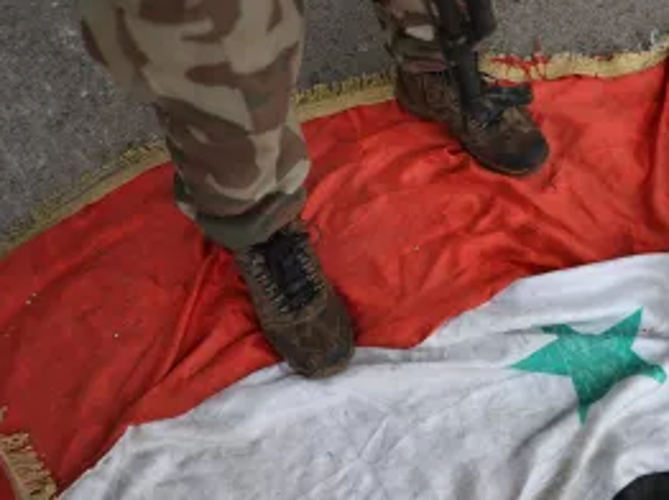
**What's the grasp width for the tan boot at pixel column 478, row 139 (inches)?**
around 4.4 in

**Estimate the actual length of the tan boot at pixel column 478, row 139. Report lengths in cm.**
around 27.5 cm

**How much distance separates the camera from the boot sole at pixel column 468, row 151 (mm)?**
around 2651 mm

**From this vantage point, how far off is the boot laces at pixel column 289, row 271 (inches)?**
around 95.0 in

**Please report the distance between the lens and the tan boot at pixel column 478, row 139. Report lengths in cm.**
around 261.8 cm

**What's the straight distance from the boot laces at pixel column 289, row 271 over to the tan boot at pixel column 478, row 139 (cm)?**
around 40.1 cm

